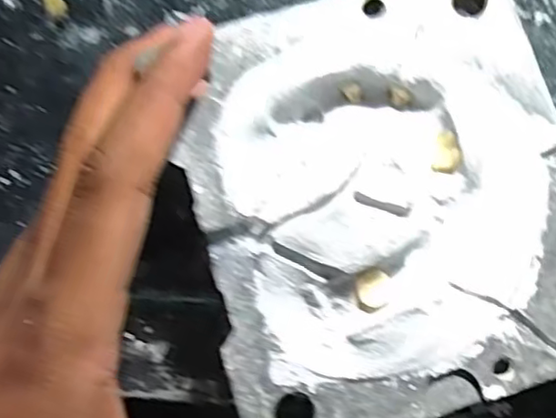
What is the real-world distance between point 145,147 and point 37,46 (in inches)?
5.63

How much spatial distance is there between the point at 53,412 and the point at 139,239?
4.8cm

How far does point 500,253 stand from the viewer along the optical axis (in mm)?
177

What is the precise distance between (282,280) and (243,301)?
0.01 m

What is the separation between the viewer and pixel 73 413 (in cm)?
16.2

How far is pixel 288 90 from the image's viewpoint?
0.620ft

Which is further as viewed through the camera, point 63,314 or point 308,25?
point 308,25

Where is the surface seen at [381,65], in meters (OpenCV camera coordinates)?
(0.031, -0.042, 0.190)

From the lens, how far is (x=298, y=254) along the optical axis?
0.580 feet

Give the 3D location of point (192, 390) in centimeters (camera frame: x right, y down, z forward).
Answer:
(-2.8, 6.1, 21.4)

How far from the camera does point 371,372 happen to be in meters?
0.17

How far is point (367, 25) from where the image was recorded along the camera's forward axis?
19.6 centimetres

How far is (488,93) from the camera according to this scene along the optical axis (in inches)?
7.44

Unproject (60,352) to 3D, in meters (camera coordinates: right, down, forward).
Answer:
(-0.053, 0.036, 0.162)

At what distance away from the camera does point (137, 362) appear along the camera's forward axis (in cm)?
22.0

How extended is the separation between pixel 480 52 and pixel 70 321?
0.14 metres

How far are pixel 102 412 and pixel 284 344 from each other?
4.9cm

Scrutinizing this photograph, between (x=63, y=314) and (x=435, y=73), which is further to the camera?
(x=435, y=73)

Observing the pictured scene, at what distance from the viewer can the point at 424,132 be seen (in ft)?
0.64
